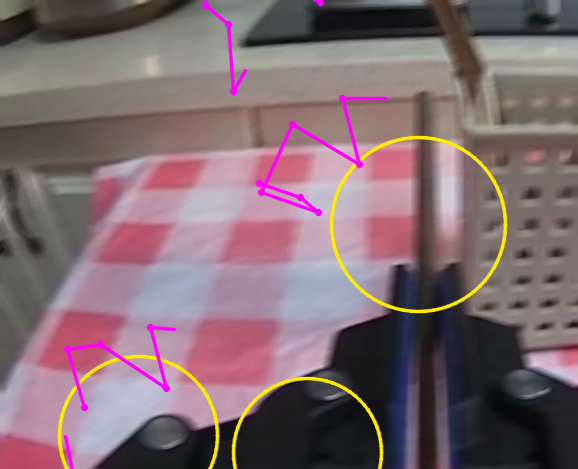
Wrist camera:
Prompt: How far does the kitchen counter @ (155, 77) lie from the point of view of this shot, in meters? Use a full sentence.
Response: The kitchen counter @ (155, 77) has a depth from the camera of 0.509 m.

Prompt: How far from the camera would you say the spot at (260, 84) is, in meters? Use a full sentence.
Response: The spot at (260, 84) is at a depth of 0.497 m.

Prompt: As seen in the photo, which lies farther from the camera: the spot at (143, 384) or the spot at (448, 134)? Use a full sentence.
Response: Measured from the camera, the farther of the spot at (143, 384) and the spot at (448, 134) is the spot at (448, 134).

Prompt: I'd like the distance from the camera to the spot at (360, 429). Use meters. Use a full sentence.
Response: In camera coordinates, the spot at (360, 429) has a depth of 0.081 m.

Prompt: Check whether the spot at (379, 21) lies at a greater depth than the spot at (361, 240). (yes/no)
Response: Yes.

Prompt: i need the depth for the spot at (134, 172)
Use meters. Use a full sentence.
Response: From the lens, the spot at (134, 172) is about 0.562 m away.

